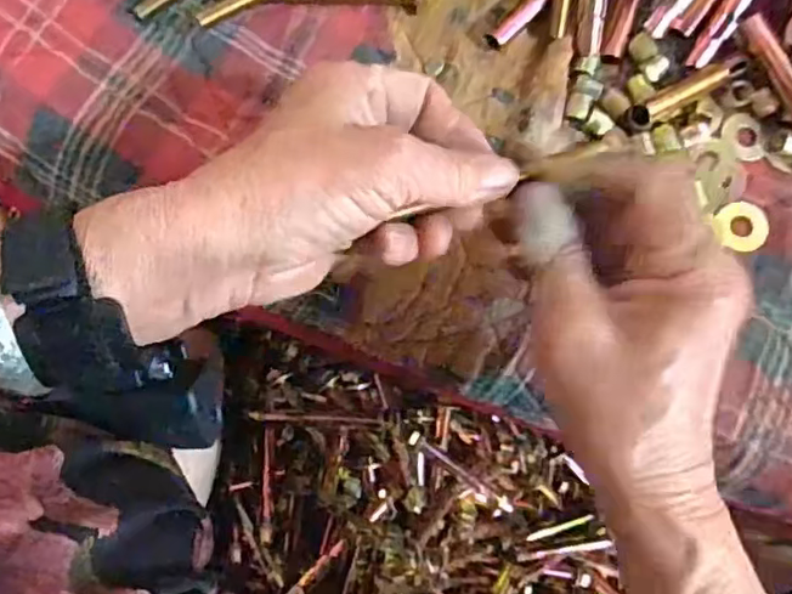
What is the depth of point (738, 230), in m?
0.349
